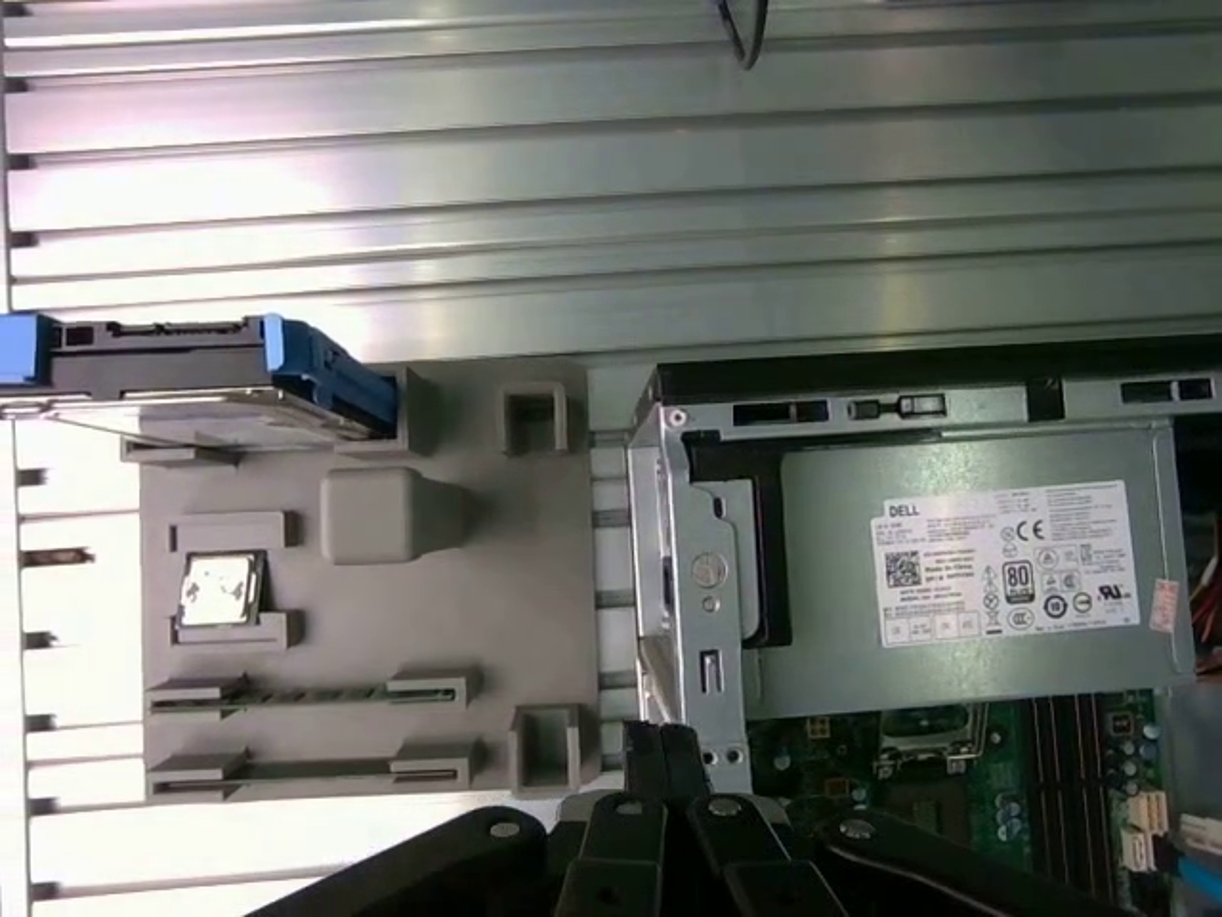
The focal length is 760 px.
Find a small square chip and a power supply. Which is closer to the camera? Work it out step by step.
Small square chip: at (220, 591), depth: about 35.1 cm
Power supply: at (974, 575), depth: about 21.8 cm
Compare the depths: 21.8 < 35.1
Closer to the camera: power supply
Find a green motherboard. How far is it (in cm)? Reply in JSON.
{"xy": [993, 767], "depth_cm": 35.5}
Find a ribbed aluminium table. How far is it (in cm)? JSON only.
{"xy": [611, 155], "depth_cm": 38.5}
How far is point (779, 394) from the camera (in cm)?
21.0
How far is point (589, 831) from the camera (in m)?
0.100
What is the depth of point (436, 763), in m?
0.338
